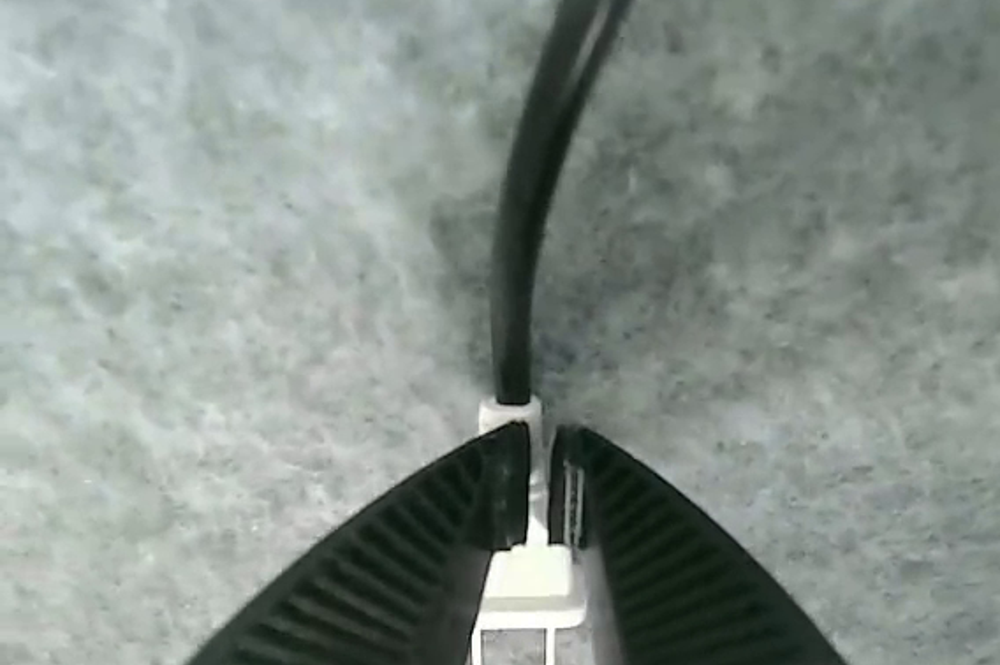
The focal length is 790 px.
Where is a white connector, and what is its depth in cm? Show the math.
Position in the image: (534, 583)
Edge pixels: (528, 629), (536, 398)
Apparent span = sqrt((536 - 528)^2 + (629 - 398)^2) = 231 px
Actual span: about 3.7 cm
Depth = focal length * actual span / apparent span = 790 * 3.7 / 231 = 12.7 cm
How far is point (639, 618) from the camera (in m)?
0.089
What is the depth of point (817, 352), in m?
0.116
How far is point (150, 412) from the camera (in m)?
0.124
